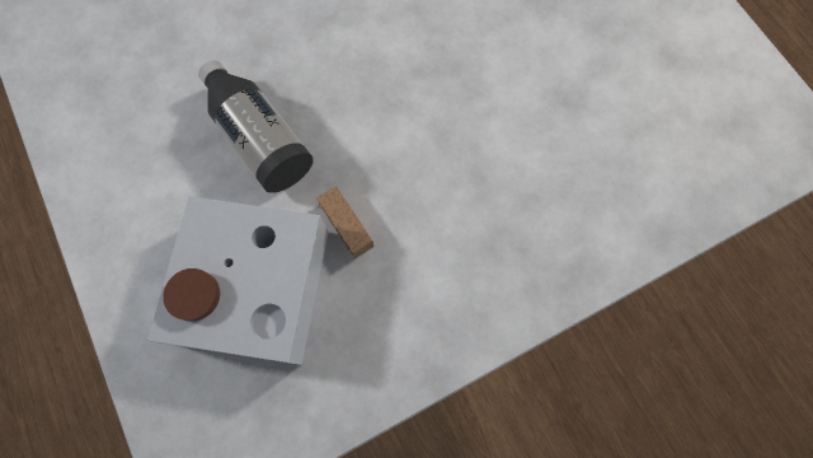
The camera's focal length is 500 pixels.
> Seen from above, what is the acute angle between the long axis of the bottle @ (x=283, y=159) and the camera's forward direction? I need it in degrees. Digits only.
40
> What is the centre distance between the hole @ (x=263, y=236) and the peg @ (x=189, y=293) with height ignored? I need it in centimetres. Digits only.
8.4
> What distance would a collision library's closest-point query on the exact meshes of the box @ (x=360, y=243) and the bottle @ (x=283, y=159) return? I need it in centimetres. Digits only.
3.8
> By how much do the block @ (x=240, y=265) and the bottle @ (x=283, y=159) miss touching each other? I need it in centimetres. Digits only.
2.8
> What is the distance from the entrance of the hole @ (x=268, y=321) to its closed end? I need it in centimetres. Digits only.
1.0
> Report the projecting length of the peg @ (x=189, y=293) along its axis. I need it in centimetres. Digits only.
1.2
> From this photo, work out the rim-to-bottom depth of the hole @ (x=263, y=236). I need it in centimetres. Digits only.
4.2
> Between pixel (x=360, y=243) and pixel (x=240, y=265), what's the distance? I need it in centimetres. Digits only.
12.2
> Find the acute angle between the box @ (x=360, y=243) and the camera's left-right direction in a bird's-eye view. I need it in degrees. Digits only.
56
